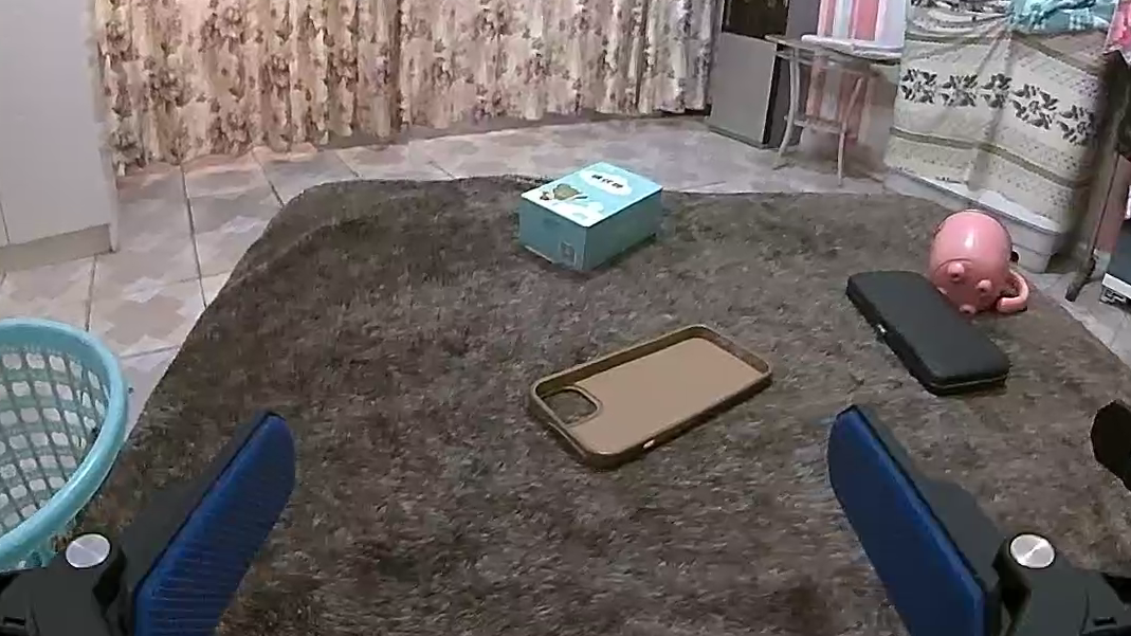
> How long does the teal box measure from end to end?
12.7 cm
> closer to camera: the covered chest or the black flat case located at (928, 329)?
the black flat case
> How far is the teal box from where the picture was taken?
50.8 cm
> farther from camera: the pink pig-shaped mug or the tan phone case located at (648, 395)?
the pink pig-shaped mug
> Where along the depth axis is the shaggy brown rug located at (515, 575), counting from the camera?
25.6 cm
